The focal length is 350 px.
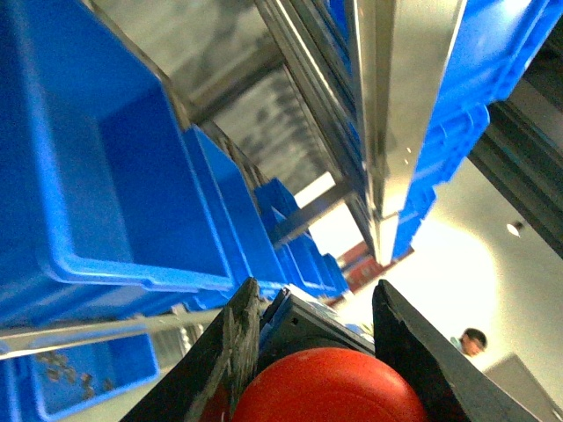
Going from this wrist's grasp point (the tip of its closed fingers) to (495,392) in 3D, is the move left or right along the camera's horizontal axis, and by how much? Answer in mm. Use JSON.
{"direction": "right", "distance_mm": 29}

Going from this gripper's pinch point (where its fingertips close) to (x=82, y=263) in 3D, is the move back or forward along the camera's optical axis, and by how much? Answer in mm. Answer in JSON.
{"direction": "forward", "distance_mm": 189}

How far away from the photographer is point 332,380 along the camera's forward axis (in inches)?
2.45

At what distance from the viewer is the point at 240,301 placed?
83 millimetres

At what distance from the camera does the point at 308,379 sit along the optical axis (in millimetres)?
62

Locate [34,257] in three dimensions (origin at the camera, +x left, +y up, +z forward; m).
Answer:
(0.200, -0.034, 0.283)

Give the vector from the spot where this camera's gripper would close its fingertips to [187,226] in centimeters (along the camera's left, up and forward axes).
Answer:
(16.9, 0.2, 50.5)

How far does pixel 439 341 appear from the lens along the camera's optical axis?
7.3 cm

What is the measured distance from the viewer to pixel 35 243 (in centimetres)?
27.8

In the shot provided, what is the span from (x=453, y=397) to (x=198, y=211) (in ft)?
1.889

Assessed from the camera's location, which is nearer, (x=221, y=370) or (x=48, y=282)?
(x=221, y=370)

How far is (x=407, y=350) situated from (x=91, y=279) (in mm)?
297

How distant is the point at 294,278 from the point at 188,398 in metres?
0.945

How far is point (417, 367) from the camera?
0.069 m

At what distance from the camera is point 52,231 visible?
281 millimetres

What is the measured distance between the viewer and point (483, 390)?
62 millimetres

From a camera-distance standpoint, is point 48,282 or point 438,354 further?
point 48,282

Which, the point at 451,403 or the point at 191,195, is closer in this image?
the point at 451,403

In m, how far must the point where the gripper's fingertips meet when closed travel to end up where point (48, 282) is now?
0.291

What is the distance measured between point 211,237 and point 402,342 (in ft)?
1.762

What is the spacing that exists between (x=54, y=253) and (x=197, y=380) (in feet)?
0.864

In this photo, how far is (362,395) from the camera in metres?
0.061

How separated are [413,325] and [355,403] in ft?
0.078

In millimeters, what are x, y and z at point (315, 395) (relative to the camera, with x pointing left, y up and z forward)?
(-6, -32, 61)

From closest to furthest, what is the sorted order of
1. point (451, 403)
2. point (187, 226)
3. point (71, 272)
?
point (451, 403)
point (71, 272)
point (187, 226)

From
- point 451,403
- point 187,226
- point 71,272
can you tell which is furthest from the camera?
point 187,226

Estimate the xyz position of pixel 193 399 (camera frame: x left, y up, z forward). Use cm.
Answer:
(1.5, -3.2, 6.0)
